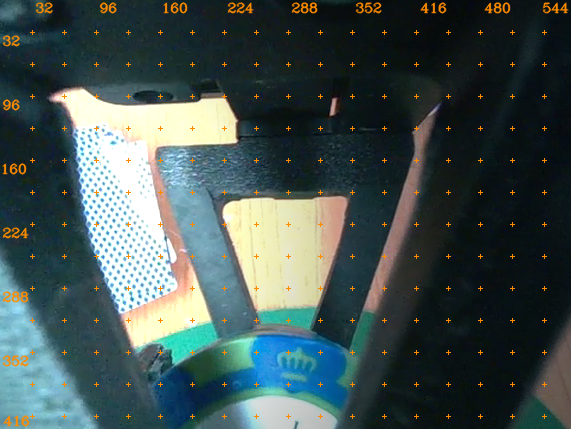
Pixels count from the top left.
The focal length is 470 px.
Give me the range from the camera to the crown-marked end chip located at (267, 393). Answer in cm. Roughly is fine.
approx. 6 cm

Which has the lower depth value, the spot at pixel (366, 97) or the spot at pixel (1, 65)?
the spot at pixel (1, 65)

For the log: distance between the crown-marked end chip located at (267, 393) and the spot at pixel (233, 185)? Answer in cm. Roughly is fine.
approx. 7 cm

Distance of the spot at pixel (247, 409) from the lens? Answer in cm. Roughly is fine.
approx. 7 cm

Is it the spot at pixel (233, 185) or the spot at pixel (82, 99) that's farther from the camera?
the spot at pixel (82, 99)

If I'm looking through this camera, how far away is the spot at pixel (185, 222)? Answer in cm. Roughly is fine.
approx. 12 cm

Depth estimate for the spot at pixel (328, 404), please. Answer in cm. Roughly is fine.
approx. 6 cm

